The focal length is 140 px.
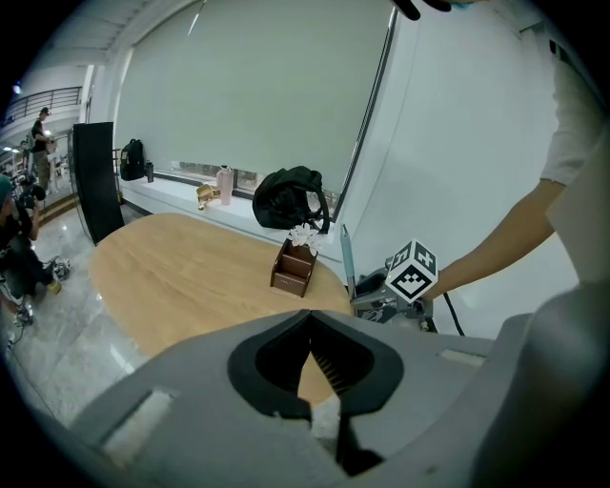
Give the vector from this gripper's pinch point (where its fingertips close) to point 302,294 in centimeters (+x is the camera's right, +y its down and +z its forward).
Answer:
(-1.9, 9.5, 27.7)

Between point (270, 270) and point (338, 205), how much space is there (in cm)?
68.5

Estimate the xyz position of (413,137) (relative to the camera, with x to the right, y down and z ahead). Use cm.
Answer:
(48.9, -48.0, 48.3)

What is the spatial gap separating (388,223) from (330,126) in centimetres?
65.0

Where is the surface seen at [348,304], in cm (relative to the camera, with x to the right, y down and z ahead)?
(12.6, 19.0, 40.6)

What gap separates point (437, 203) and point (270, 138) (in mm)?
1044

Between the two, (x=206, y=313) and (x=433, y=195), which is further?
(x=433, y=195)

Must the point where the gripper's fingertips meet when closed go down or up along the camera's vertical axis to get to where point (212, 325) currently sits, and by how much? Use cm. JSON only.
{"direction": "down", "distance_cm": 13.1}

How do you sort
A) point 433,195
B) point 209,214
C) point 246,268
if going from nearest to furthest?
point 246,268 < point 433,195 < point 209,214

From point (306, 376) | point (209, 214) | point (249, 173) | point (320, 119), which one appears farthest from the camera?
point (249, 173)

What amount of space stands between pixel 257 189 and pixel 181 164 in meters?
1.24

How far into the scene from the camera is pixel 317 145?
77.0 cm

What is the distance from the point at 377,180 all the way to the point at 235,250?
692 millimetres

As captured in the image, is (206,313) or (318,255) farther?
(318,255)

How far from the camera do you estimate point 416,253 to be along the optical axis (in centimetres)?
20.1

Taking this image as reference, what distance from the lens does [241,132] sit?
2.609ft

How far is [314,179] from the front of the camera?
27.55 inches

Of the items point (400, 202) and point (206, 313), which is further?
point (400, 202)

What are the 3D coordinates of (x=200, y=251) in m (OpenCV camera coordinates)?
(-0.366, 0.032, 0.432)

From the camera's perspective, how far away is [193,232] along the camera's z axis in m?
0.50

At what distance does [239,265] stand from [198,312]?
0.619ft

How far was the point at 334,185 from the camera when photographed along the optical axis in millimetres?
870

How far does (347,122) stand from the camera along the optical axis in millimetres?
674

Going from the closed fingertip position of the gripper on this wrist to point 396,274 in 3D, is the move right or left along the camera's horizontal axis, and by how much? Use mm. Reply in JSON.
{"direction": "right", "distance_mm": 139}

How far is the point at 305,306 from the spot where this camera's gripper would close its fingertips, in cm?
28.6

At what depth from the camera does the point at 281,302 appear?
36.2cm

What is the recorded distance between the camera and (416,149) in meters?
0.50
